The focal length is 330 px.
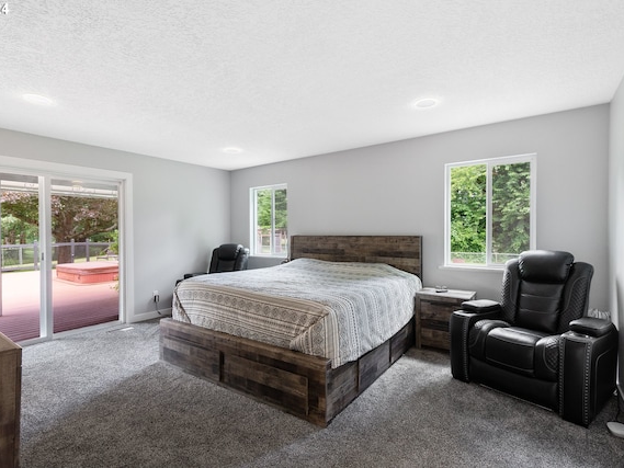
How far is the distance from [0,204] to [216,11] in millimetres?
3760

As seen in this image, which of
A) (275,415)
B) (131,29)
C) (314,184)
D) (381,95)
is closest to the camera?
(131,29)

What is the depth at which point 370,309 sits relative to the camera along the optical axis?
277 cm

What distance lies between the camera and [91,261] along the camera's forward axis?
4.99 m

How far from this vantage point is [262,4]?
1.72 metres

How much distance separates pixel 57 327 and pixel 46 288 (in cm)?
77

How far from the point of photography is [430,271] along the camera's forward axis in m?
4.08

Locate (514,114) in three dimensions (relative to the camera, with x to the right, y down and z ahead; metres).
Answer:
(2.06, -1.22, 3.37)

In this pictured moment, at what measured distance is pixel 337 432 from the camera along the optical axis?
2.15 metres

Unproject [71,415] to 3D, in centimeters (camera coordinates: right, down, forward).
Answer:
(-171, 129, 233)

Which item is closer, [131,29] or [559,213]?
[131,29]

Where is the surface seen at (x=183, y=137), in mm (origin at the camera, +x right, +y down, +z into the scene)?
(-1588, -1194, 4069)

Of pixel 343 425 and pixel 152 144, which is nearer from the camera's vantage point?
pixel 343 425

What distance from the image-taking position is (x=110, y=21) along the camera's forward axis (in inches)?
72.4

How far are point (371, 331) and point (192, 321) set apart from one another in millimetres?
1675

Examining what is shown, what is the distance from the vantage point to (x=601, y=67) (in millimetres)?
2412

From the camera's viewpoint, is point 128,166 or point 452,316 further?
point 128,166

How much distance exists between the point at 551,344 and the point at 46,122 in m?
4.99

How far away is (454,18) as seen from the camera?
1842 mm

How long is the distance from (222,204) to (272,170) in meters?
1.23

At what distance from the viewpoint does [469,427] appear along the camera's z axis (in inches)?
85.8

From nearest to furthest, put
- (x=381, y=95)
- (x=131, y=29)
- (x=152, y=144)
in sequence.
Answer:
(x=131, y=29) < (x=381, y=95) < (x=152, y=144)

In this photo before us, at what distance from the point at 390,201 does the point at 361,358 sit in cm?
235
